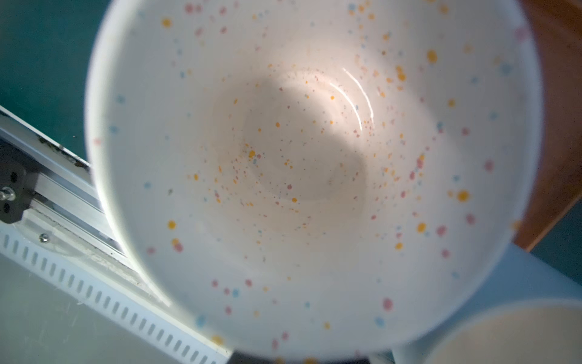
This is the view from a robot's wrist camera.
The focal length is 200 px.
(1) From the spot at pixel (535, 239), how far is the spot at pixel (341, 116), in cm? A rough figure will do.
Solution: 19 centimeters.
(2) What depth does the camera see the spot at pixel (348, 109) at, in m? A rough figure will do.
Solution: 0.11 meters.
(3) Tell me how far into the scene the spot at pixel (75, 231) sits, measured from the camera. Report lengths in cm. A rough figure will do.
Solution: 20 centimeters.
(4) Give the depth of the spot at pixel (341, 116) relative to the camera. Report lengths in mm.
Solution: 112 millimeters.
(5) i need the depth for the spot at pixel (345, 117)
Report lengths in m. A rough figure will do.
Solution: 0.11 meters.
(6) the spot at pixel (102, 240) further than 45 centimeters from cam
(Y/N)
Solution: N.
